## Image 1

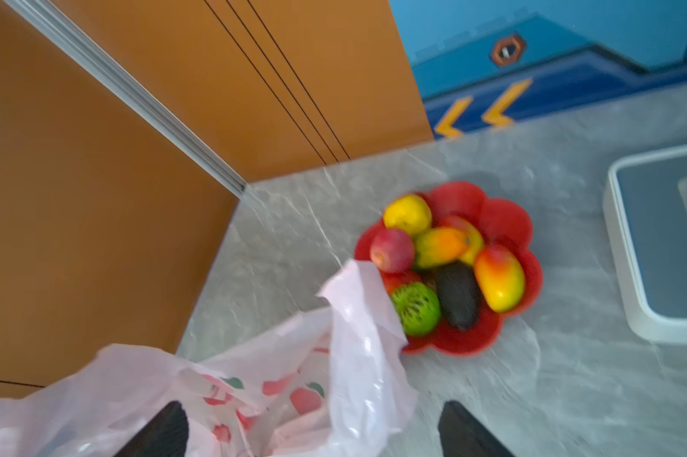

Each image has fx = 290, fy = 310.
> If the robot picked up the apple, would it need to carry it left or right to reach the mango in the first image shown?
Right.
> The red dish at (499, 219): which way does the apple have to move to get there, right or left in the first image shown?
Right.
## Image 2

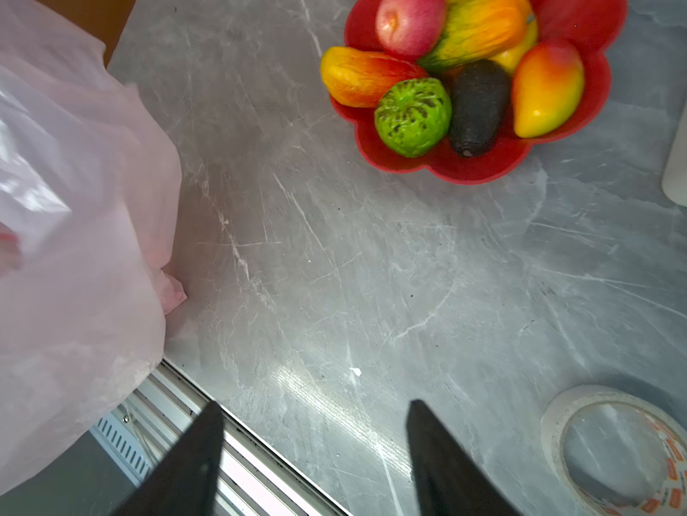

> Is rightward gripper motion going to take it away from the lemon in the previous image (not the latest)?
No.
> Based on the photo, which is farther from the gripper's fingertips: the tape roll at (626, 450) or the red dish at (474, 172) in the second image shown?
The tape roll.
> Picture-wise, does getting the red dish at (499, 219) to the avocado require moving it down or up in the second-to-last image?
Down.
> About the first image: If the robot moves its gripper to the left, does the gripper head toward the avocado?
No.
